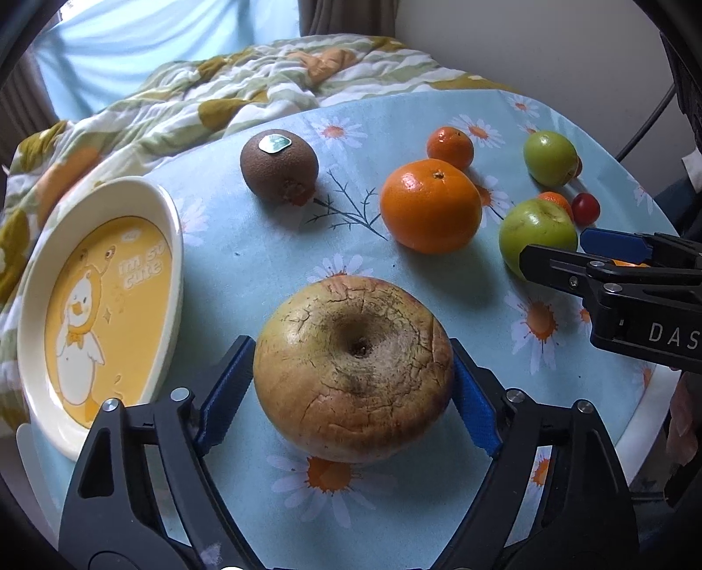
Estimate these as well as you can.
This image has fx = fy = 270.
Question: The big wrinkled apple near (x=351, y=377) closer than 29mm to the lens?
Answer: No.

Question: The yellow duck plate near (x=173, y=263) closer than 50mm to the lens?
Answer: No.

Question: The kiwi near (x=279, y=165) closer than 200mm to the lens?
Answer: Yes.

